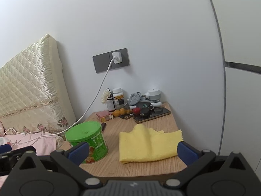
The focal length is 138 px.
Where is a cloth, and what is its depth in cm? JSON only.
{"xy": [147, 145], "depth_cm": 30.3}
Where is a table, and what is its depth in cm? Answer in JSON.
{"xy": [117, 125], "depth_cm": 47.7}
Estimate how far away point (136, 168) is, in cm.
26.5
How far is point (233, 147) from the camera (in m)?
0.510
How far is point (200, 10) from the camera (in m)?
0.431
